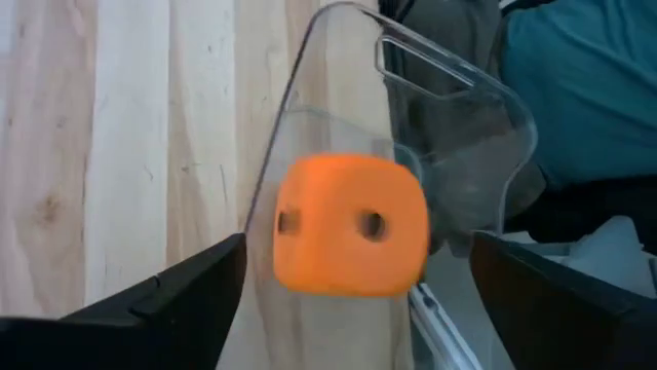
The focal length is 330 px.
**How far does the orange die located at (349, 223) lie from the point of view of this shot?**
18.1 centimetres

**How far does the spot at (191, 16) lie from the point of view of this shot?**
25.4 centimetres

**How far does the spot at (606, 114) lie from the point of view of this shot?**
53.9 centimetres

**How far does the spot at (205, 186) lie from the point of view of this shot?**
23.8 centimetres

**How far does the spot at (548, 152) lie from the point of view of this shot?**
61.5 centimetres

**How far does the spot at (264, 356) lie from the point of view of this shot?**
23.4 centimetres

